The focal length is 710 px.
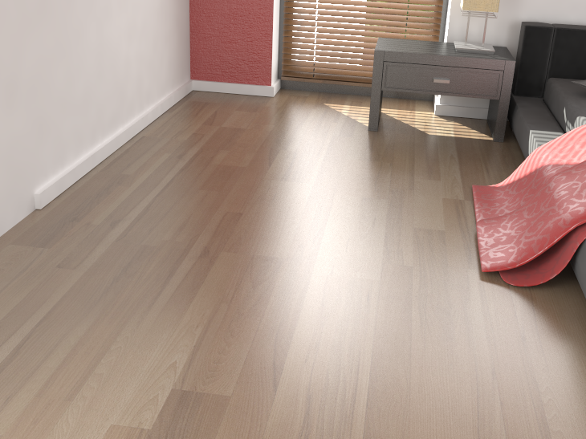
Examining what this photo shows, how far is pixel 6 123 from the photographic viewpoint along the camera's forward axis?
237 cm

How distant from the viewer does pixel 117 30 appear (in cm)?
317

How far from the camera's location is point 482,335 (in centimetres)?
196

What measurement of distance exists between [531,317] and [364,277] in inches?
20.2

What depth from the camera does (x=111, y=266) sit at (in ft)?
7.41

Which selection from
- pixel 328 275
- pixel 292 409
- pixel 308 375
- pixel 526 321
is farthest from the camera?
pixel 328 275

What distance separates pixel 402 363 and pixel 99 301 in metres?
0.87

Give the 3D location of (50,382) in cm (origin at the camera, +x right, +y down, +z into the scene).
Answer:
(-57, 38, 173)

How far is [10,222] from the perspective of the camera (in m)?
2.47

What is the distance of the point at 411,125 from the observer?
3827mm

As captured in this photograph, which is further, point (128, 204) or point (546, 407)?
point (128, 204)

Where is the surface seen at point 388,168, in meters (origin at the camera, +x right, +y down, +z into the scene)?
(0.43, -0.23, 3.19)

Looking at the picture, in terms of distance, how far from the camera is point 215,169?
308cm

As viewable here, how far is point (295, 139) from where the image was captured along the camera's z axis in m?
3.52

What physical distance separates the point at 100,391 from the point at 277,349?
1.47ft

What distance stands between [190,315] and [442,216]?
1.14 metres

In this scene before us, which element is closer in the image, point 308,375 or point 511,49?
point 308,375

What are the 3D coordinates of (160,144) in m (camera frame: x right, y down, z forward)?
(-0.62, -0.35, 3.36)

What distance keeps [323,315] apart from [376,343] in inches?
7.5

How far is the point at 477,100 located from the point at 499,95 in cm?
47

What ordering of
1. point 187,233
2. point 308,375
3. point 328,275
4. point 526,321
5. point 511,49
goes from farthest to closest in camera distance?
point 511,49 > point 187,233 > point 328,275 > point 526,321 > point 308,375

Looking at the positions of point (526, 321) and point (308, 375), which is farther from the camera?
point (526, 321)

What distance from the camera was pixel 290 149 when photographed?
11.1 ft
